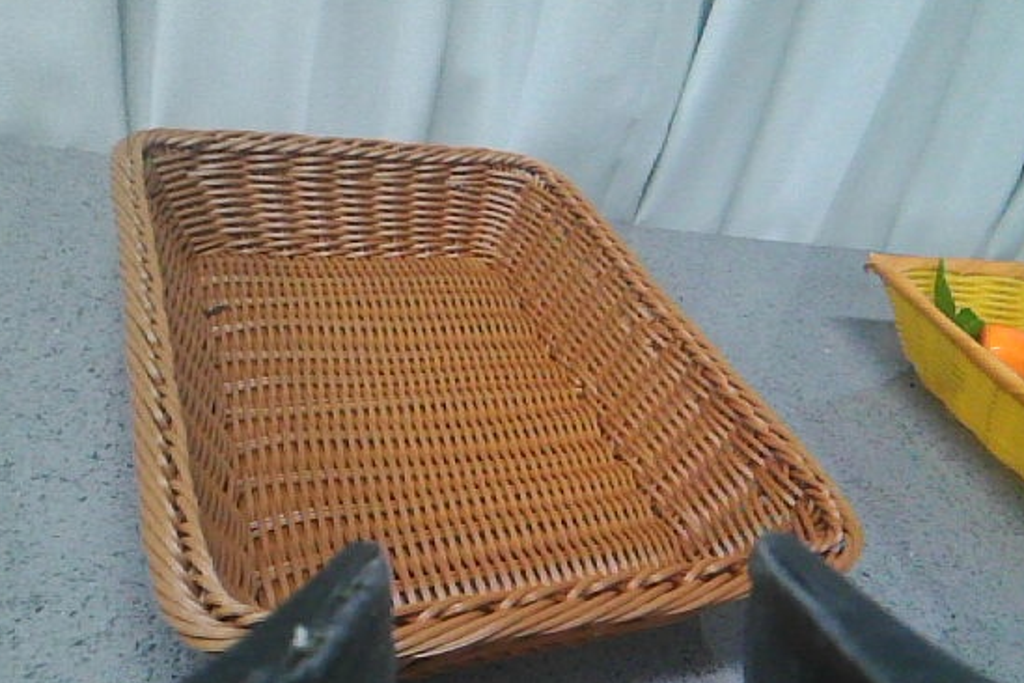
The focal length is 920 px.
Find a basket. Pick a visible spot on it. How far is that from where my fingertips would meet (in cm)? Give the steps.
Where the fingertips would meet: at (565, 646), depth: about 11.6 cm
Basket: at (403, 348), depth: about 45.3 cm
Forward = object depth - fingertip depth = 45.3 - 11.6 = 33.7 cm
Right of the fingertips: about -8.1 cm
Down from the fingertips: about -5.1 cm
Straight-line distance = sqrt(forward^2 + right^2 + down^2) = sqrt(33.7^2 + (-8.1)^2 + (-5.1)^2) = 35.0 cm
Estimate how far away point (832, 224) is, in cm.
75.1
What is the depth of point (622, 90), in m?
0.609
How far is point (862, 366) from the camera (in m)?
0.598
